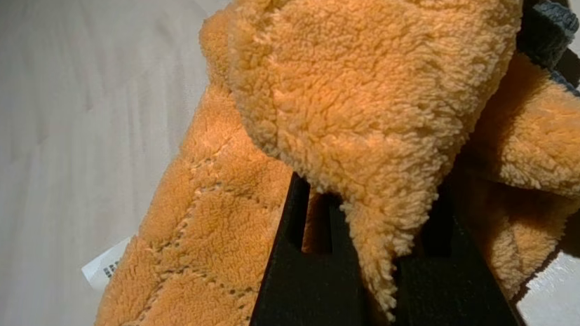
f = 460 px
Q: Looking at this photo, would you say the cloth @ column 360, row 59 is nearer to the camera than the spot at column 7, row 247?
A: Yes.
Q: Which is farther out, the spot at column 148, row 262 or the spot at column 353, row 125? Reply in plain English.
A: Out of the spot at column 148, row 262 and the spot at column 353, row 125, the one further from the camera is the spot at column 148, row 262.
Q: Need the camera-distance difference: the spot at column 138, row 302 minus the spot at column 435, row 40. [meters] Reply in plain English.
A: Relative to the spot at column 435, row 40, the spot at column 138, row 302 is further back by 0.043 m.
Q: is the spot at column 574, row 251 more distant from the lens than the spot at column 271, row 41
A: Yes.
